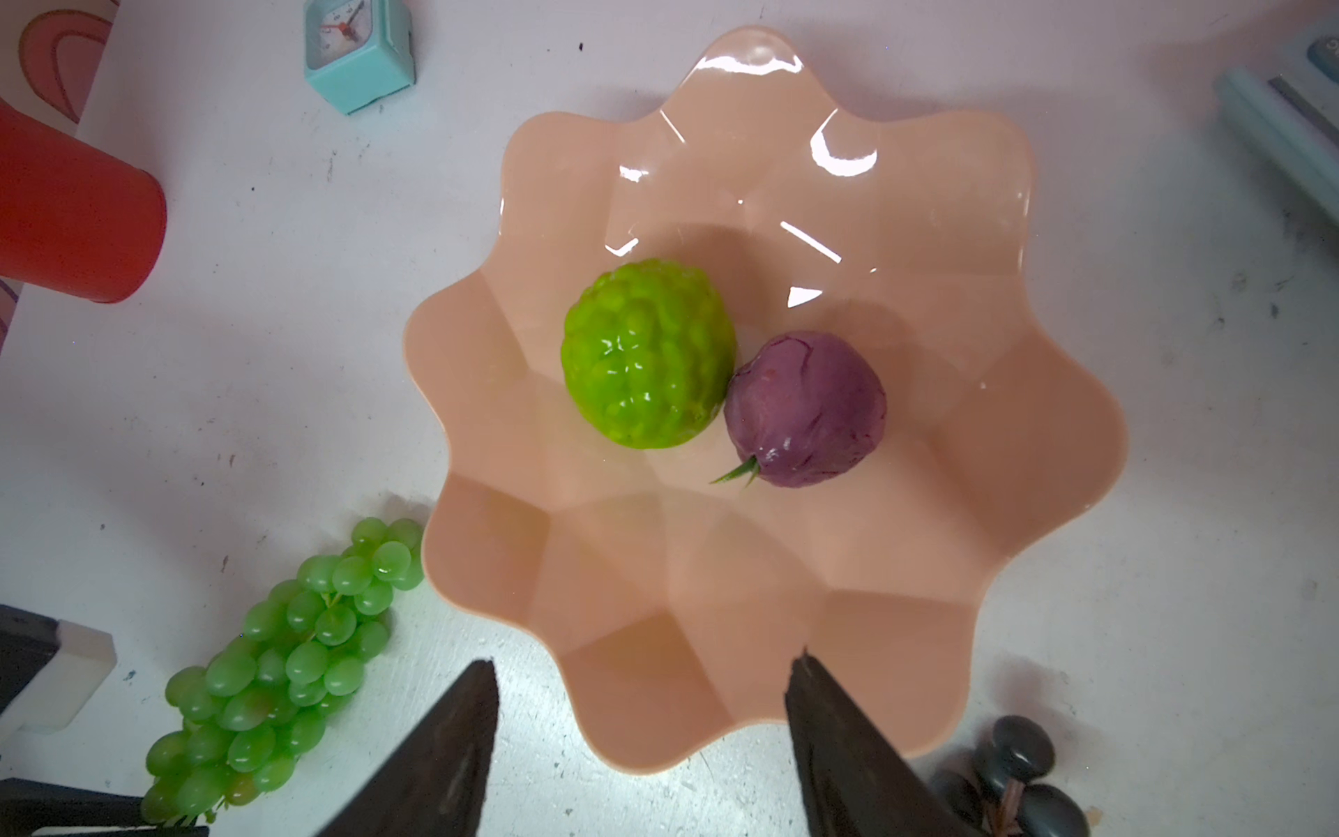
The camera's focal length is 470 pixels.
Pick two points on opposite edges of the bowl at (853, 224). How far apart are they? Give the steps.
Physical size ≈ 23.9 cm
Edge pixels: (567, 688), (940, 113)
Apparent size = √((940 - 567)² + (688 - 113)²) = 685 px
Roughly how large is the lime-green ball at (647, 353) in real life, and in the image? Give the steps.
Physical size ≈ 6.9 cm
Edge pixels: (563, 343), (733, 365)
Apparent size = √((733 - 563)² + (365 - 343)²) = 171 px
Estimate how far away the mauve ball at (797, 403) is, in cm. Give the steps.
Physical size ≈ 5.1 cm
Edge pixels: (754, 358), (854, 464)
Apparent size = √((854 - 754)² + (464 - 358)²) = 146 px
Distance from the camera = focal length · physical size / apparent size = 470 · 5.1 / 146 = 16.4 cm
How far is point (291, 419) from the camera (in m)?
0.308
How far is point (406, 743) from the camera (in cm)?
7.0
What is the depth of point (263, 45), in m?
0.357
